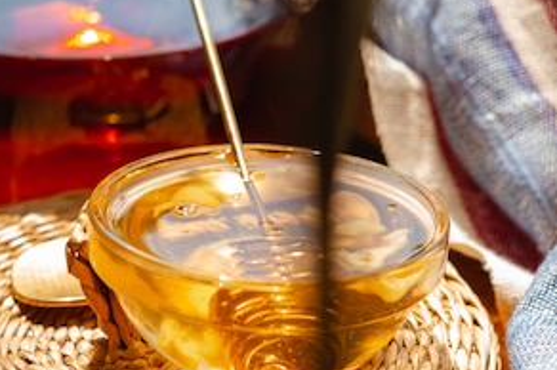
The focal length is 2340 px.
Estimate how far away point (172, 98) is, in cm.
68.8
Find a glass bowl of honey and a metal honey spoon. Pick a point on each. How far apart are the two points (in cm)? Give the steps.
Glass bowl of honey: at (264, 264), depth ≈ 59.6 cm
Metal honey spoon: at (216, 75), depth ≈ 63.8 cm
Difference across the image ≈ 5.2 cm
Depth difference = 63.8 − 59.6 = 4.2 cm
Total distance = √(difference across the image² + depth difference²) = √(5.2² + 4.2²) = 6.7 cm
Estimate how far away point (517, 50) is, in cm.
74.0
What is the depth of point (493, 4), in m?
0.746
